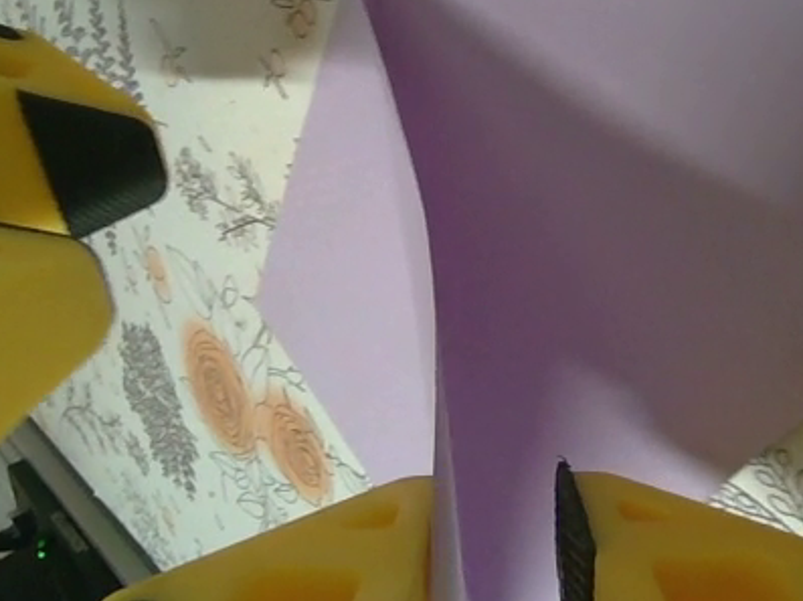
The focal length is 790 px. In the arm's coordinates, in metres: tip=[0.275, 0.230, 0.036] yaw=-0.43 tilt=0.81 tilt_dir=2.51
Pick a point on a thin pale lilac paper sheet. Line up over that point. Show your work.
Thin pale lilac paper sheet: pixel (755, 15)
Where the gripper would land: (635, 425)
Error right in the image ≈ 0.013 m
Error up in the image ≈ 0.056 m
Image right, in the arm's axes = (cos(yaw), sin(yaw)) = (cos(-0.43), sin(-0.43)) = (0.909, -0.417)
Image up, in the arm's axes = (-sin(yaw), cos(yaw)) = (0.417, 0.909)
Move = error right × image right + error up × image up = 0.013 × (0.909, -0.417) + 0.056 × (0.417, 0.909) = (0.035, 0.045) m
New position = tip + move = (0.275, 0.230) + (0.035, 0.045) = (0.310, 0.275) m
Length of the move = √(0.035² + 0.045²) = 0.057 m
Lined up already (within 0.02 m)? 0.057 ≥ 0.02, so no
